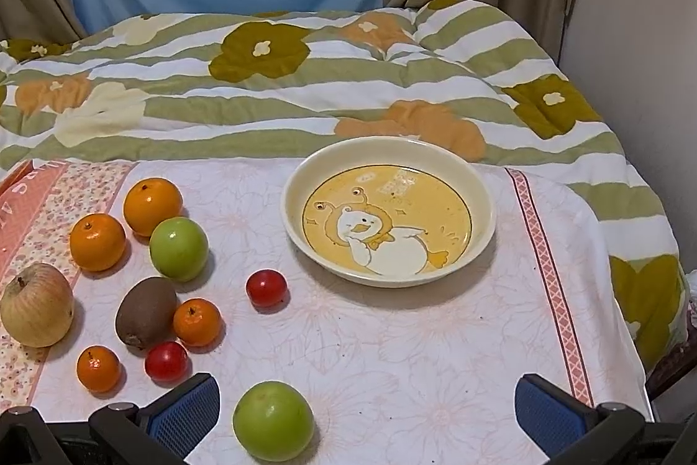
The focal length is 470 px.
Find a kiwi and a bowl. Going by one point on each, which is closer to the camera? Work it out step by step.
Kiwi: at (144, 319), depth ≈ 33.0 cm
Bowl: at (386, 212), depth ≈ 44.7 cm
Comparison: 33.0 < 44.7
Answer: kiwi
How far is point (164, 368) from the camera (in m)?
0.318
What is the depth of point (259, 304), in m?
0.368
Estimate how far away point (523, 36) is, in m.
1.043
